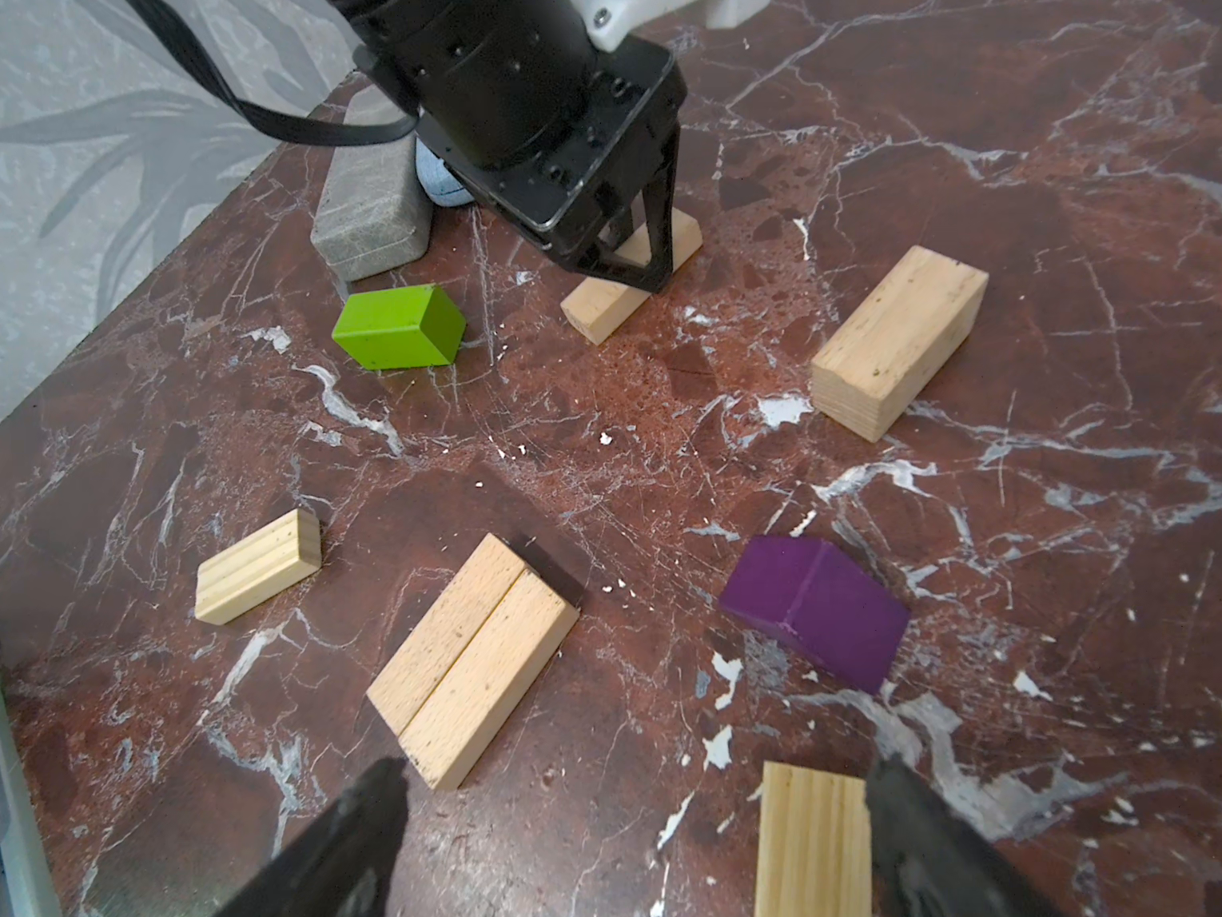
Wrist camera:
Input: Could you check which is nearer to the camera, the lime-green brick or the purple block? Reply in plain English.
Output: In the comparison between the lime-green brick and the purple block, the closer to the camera is the purple block.
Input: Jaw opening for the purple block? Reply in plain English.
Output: The real-world width of the purple block is close to 31 mm.
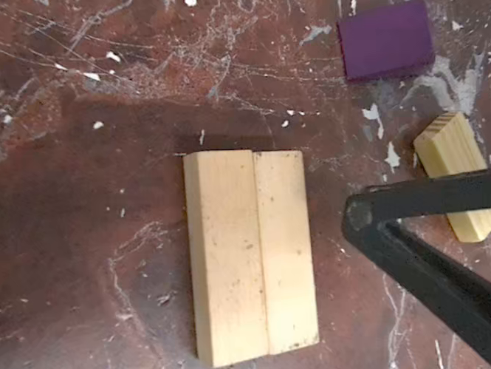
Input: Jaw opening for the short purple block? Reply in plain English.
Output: The real-world width of the short purple block is close to 41 mm.
